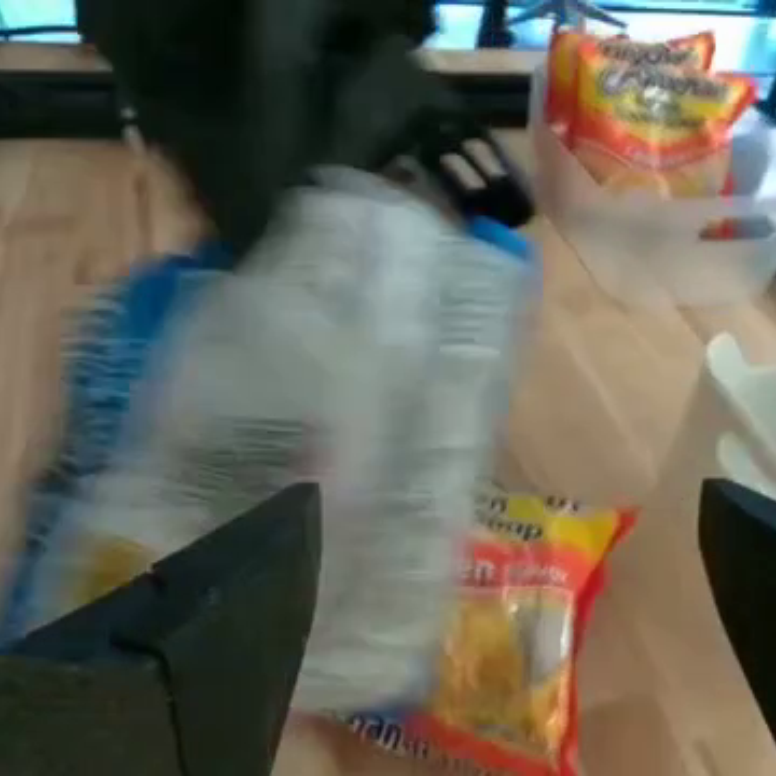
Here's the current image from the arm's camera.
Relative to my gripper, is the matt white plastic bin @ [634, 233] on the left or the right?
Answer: Right.
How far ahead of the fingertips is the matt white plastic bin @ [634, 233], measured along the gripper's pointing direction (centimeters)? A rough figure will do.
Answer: Around 32 cm.
